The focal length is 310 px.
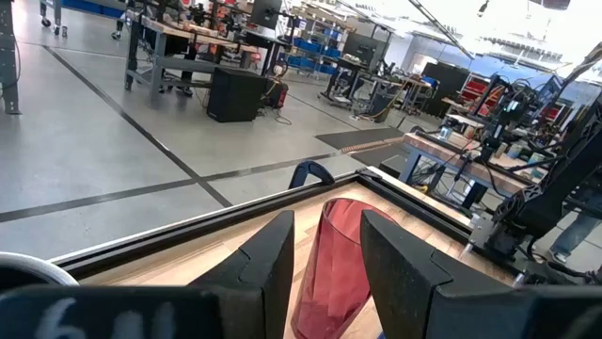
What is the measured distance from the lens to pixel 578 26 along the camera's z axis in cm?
398.9

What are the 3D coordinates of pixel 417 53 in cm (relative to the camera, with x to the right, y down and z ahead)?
(201.8, -210.3, 535.6)

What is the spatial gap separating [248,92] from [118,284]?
11.780ft

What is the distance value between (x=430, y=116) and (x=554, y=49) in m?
1.93

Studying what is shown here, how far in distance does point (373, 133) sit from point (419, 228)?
4.75m

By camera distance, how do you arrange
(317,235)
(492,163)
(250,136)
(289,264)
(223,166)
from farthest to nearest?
1. (250,136)
2. (223,166)
3. (492,163)
4. (317,235)
5. (289,264)

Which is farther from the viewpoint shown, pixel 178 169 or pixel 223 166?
pixel 223 166

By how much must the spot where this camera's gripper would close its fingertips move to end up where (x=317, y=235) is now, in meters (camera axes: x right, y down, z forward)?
(0.004, 0.045, 0.199)

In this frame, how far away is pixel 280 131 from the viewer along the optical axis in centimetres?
405.6

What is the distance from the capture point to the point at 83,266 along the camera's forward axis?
1.086ft

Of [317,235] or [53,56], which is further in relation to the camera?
[53,56]

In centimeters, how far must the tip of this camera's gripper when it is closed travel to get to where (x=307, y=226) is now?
46.7

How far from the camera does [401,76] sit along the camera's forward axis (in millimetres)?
5425

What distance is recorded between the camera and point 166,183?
2.18m

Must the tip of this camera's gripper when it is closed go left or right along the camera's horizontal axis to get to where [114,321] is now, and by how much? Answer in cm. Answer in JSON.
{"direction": "left", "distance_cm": 3.3}

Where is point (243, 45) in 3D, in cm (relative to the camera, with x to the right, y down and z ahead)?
(-69.6, -146.9, 352.7)

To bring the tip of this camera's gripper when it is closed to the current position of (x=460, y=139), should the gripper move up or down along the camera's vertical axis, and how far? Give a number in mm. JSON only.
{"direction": "up", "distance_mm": 230}

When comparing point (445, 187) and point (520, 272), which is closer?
point (520, 272)

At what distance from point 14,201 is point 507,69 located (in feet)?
19.96

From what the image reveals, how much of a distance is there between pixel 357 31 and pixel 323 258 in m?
5.94

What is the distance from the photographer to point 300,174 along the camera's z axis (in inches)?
29.66

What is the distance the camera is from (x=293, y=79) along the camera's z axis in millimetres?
6033

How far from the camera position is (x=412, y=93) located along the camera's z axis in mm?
5533

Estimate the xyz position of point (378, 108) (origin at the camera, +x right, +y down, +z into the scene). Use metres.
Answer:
(1.412, -1.185, 5.689)

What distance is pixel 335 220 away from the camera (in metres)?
0.34

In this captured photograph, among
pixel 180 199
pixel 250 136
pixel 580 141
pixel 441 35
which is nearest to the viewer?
pixel 580 141

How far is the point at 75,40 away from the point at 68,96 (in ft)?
7.38
